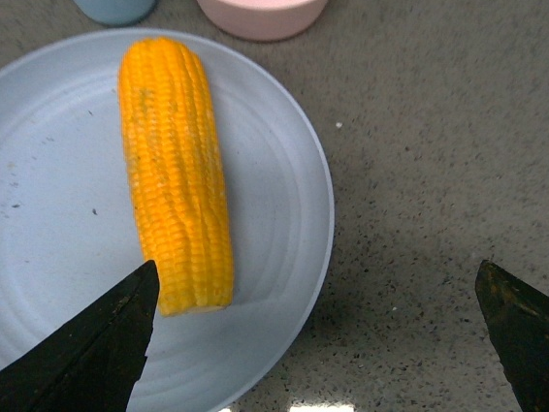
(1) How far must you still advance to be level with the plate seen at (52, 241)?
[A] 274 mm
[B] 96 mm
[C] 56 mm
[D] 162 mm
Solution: [B]
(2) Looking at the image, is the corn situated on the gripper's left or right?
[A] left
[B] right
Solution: [A]
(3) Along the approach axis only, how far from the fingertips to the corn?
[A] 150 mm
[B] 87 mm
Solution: [B]
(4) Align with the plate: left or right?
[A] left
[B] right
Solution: [A]
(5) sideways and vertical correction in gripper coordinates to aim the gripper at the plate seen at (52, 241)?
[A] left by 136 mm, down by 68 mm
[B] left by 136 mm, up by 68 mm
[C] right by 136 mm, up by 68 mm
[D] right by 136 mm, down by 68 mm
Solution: [A]
